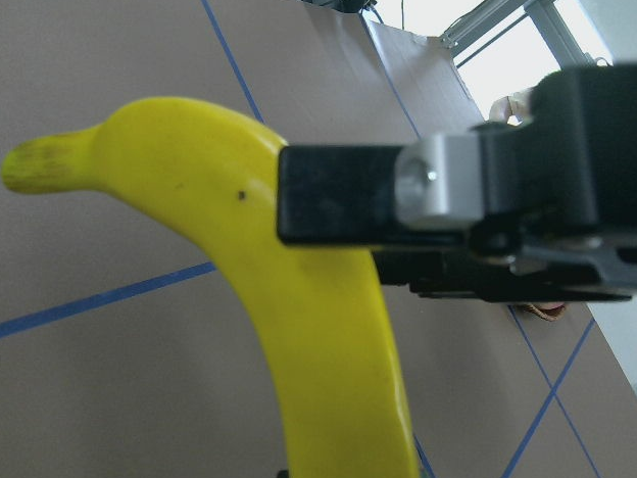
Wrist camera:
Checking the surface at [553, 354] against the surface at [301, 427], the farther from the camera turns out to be the surface at [553, 354].
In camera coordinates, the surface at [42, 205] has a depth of 15 in.
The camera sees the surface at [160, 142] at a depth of 5 in.
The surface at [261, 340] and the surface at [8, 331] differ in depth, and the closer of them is the surface at [261, 340].
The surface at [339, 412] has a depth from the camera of 5 in.
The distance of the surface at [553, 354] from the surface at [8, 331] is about 35 in.
